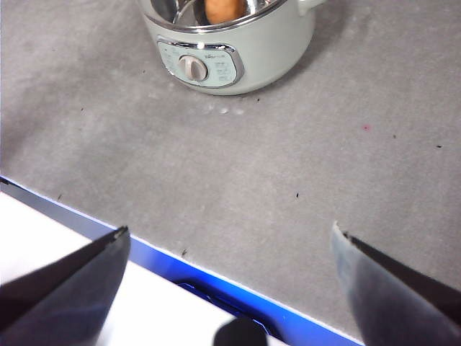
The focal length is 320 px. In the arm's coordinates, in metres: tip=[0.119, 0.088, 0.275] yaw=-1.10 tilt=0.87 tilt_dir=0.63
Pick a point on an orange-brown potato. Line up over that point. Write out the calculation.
Orange-brown potato: at (220, 11)
Where the gripper would land: (275, 304)
Error right in the picture ~ -0.054 m
Error up in the picture ~ 0.374 m
Picture right, in the arm's axes = (cos(yaw), sin(yaw)) = (cos(-1.10), sin(-1.10)) = (0.454, -0.891)
Picture up, in the arm's axes = (-sin(yaw), cos(yaw)) = (0.891, 0.454)
Move = error right * picture right + error up * picture up = -0.054 * (0.454, -0.891) + 0.374 * (0.891, 0.454) = (0.309, 0.218) m
New position = tip + move = (0.119, 0.088) + (0.309, 0.218) = (0.428, 0.306) m
Length of the move = sqrt(0.309**2 + 0.218**2) = 0.378 m
Lined up before moving (within 0.02 m)? 0.378 >= 0.02, so no
